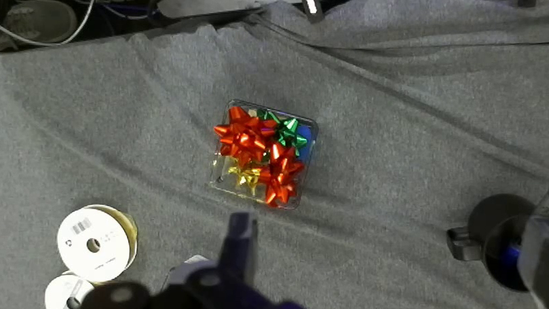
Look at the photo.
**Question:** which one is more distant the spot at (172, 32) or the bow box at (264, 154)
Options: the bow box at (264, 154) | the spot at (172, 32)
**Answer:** the spot at (172, 32)

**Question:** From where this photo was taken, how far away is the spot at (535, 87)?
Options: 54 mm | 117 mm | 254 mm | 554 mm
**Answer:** 554 mm

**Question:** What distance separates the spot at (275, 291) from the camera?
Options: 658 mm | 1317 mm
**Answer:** 658 mm

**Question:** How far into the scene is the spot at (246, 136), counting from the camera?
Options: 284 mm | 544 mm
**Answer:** 544 mm

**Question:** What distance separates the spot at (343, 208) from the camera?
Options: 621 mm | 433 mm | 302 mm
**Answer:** 621 mm

